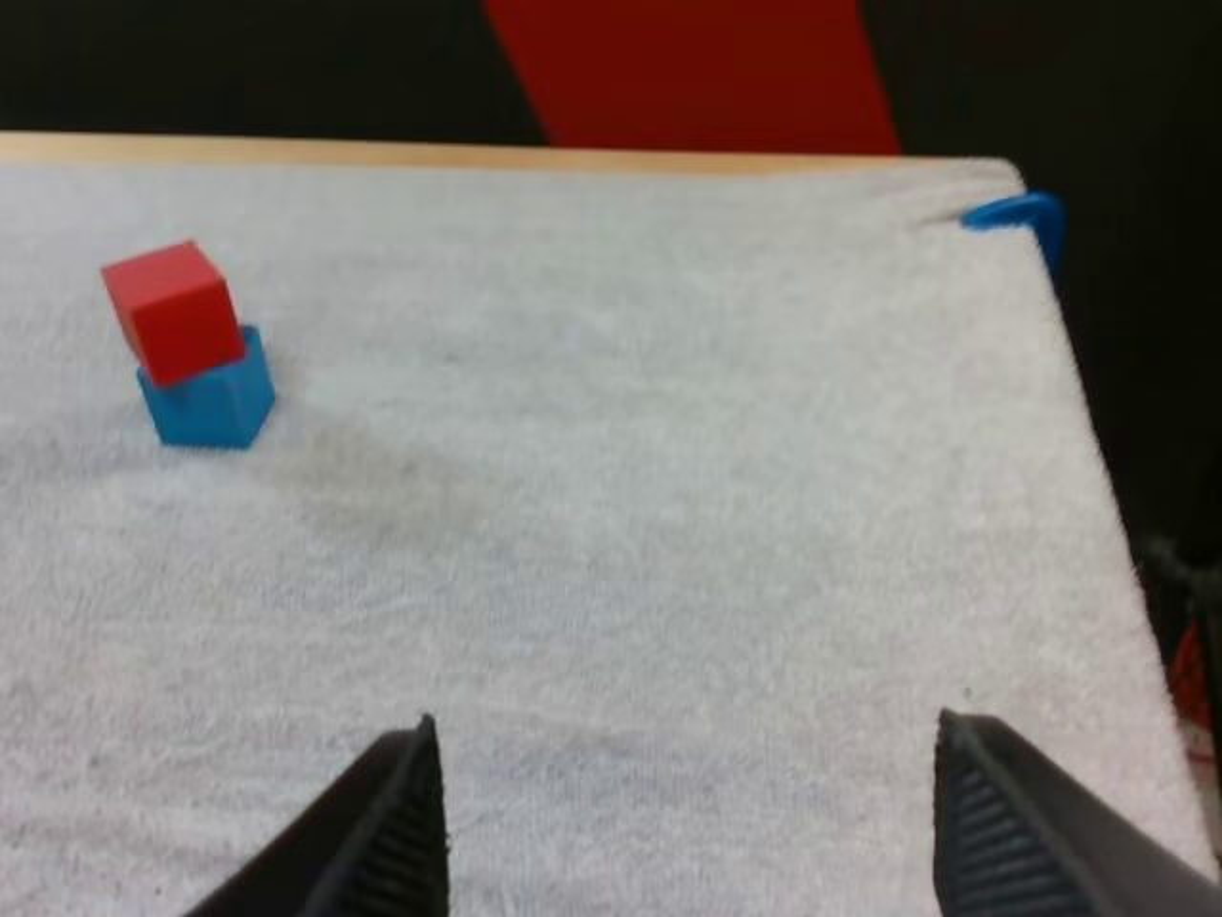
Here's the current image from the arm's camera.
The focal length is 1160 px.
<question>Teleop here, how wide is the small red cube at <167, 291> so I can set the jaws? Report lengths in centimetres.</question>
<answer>4.3 cm or so.</answer>
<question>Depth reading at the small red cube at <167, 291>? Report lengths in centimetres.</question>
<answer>The small red cube at <167, 291> sits about 47.2 cm away.</answer>
